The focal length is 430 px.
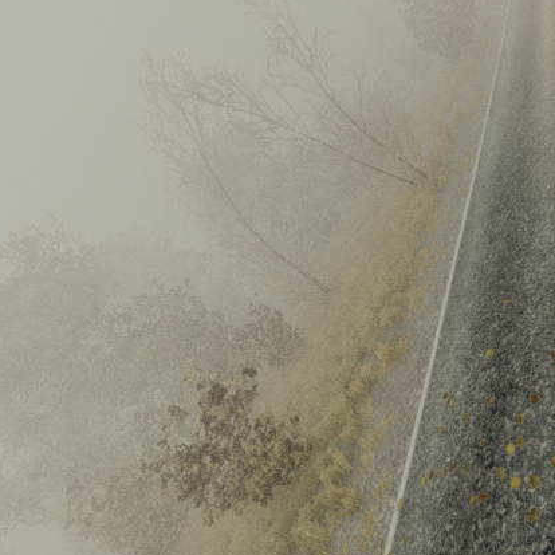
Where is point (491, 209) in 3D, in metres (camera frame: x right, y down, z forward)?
(4.78, -1.51, 9.16)

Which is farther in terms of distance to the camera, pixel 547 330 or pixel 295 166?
pixel 295 166

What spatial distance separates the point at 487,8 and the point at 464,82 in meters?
15.1

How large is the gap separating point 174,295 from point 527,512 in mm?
17728

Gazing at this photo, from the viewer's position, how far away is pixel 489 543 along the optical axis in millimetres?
4322

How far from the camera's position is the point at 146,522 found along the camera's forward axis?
15952 millimetres

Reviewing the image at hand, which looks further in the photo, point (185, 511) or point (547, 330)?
point (185, 511)

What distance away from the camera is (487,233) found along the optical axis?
28.3 feet

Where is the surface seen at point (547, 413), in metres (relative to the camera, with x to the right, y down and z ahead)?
(2.97, 1.49, 4.55)

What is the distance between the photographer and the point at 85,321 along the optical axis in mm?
18164

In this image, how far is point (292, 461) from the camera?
976 cm

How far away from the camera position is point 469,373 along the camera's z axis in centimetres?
637

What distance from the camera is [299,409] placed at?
45.3ft

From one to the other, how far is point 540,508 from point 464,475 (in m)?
1.28

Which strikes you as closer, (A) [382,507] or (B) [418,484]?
(B) [418,484]

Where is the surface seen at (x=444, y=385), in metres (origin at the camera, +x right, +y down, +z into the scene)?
(2.75, 1.76, 6.89)

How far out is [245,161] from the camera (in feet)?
95.8

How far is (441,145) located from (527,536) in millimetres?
16121

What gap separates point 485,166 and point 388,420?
7.36 metres

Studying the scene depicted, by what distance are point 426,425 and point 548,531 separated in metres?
2.92

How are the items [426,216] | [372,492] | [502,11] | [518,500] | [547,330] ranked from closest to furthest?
[518,500], [547,330], [372,492], [426,216], [502,11]

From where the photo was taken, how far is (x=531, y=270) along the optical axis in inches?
251

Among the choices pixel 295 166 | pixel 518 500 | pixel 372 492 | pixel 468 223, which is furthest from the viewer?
pixel 295 166
